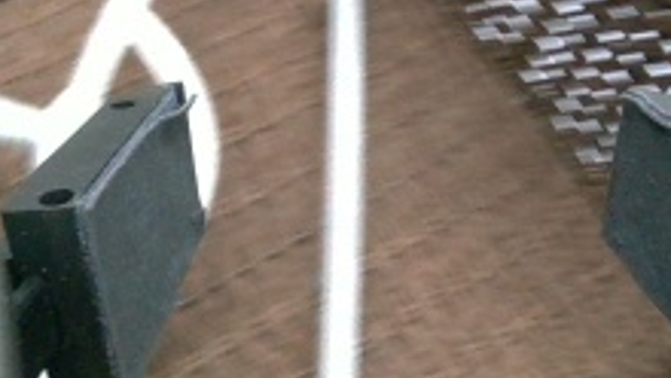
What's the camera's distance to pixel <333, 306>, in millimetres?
243 mm

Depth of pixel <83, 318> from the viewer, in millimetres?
84 mm

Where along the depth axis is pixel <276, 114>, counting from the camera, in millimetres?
285 mm

